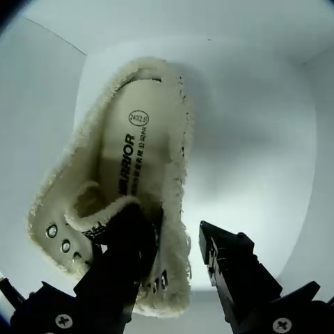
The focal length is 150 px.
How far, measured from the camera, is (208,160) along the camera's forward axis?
128mm

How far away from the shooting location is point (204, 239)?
0.290 feet

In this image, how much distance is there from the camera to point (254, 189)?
124 millimetres

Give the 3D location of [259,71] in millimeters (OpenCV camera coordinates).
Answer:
(93, -101, 106)

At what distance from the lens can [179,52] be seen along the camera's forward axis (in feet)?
0.381

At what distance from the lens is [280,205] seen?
12.1cm

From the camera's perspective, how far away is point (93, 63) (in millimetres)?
130

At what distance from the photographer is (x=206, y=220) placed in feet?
0.448

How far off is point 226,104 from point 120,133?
96 mm

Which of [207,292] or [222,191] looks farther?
[207,292]

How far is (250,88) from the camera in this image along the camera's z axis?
11.1cm

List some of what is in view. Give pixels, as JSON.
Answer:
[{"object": "cream fleece-lined shoe", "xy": [131, 160]}]

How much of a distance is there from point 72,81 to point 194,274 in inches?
11.08

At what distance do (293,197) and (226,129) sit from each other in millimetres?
110

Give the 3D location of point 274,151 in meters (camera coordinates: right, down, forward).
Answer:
(0.105, -0.016, 0.116)

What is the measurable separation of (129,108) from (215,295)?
0.864ft
